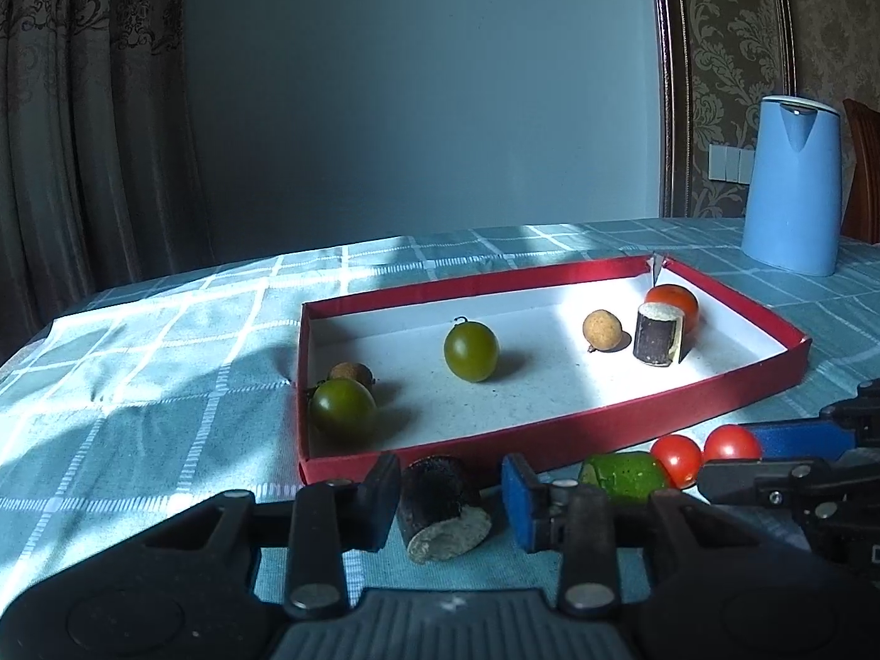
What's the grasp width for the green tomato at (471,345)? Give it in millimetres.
Looks like 33 mm.
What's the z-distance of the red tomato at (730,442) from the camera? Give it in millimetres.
It's 162 mm away.
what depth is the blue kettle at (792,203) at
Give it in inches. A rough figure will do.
I'd say 18 in.
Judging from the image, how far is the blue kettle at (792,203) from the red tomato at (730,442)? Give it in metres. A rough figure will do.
approx 0.49 m
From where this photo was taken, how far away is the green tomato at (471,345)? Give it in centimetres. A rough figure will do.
Close to 27 cm.
